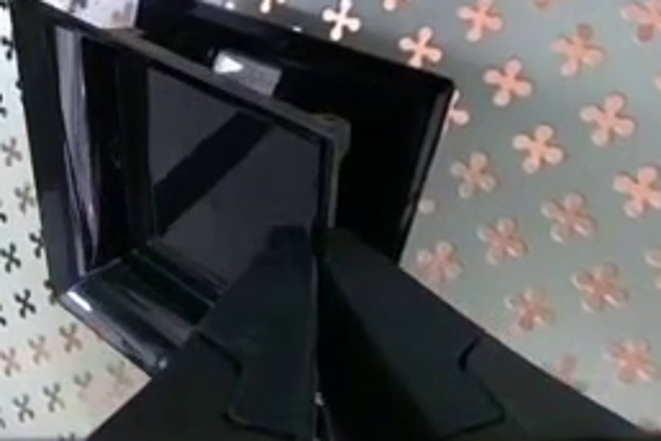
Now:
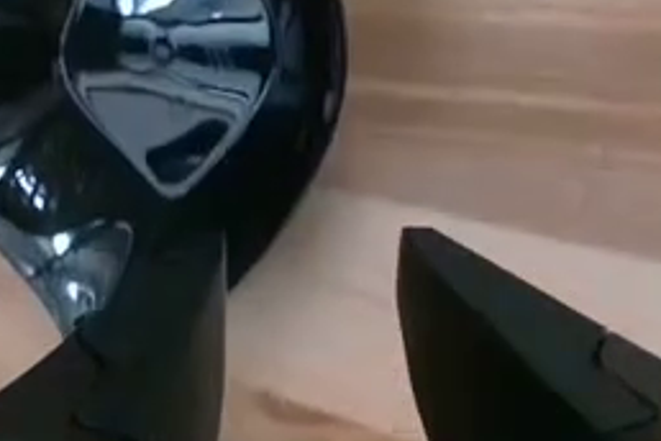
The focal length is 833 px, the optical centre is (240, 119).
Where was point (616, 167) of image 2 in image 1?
out of view
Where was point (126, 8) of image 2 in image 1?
out of view
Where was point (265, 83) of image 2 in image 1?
out of view
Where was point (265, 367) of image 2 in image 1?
out of view
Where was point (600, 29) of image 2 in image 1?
out of view
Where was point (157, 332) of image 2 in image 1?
on the gripper
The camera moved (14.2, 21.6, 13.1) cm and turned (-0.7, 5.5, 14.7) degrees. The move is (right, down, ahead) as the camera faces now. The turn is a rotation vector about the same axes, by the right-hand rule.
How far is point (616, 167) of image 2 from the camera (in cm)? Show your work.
Same point in image 1: out of view, so can't triangulate
Estimated depth ≈ 12.7 cm
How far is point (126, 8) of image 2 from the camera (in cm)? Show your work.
Same point in image 1: out of view, so can't triangulate
Estimated depth ≈ 13.3 cm
